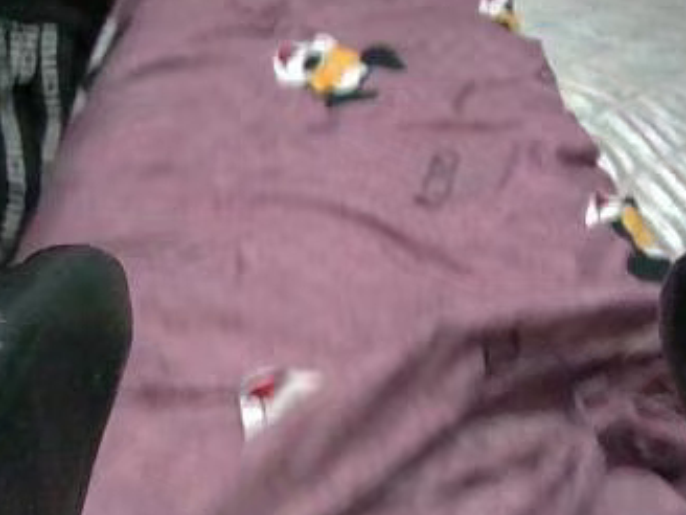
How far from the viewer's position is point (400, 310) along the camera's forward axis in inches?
20.07

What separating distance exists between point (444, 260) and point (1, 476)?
1.654 feet

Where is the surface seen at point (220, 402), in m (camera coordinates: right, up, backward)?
(-0.060, -0.071, -0.419)

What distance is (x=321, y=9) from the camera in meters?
0.922

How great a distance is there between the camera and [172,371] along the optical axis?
0.440 m

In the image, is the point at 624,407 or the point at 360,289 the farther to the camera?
the point at 360,289

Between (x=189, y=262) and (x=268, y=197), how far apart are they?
0.311 feet

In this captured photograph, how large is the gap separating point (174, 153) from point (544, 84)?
39.7 cm

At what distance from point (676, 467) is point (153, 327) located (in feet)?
0.900

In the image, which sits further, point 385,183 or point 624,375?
point 385,183

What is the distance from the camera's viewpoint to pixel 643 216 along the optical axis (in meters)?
0.685

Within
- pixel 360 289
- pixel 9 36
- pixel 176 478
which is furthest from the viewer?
pixel 9 36

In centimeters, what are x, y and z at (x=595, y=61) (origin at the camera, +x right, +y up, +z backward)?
(28.9, 22.5, -96.9)

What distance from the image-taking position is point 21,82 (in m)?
1.083

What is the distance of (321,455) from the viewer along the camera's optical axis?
357mm

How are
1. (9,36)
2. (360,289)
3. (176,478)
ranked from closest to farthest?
(176,478) → (360,289) → (9,36)

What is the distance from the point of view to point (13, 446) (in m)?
0.069

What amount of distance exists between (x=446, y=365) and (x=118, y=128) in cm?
40.6

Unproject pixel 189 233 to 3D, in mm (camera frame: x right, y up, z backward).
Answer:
(-101, 16, -556)

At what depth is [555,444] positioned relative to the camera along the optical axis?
1.254 ft

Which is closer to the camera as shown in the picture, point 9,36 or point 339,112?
point 339,112

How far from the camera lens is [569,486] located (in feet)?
1.174
